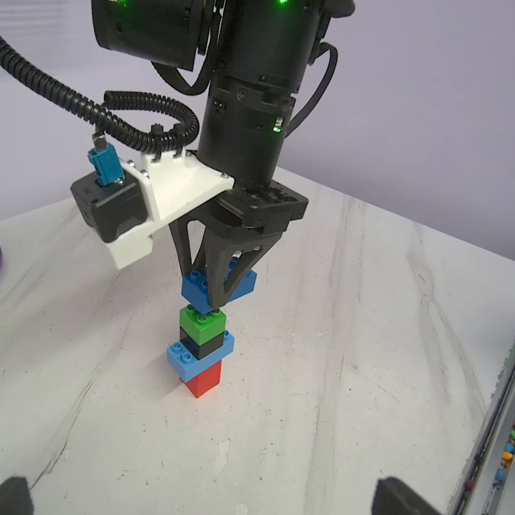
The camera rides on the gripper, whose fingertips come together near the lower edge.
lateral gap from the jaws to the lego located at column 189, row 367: 2 cm left
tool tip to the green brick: 22 cm
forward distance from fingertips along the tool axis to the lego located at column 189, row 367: 21 cm
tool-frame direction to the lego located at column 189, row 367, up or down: down
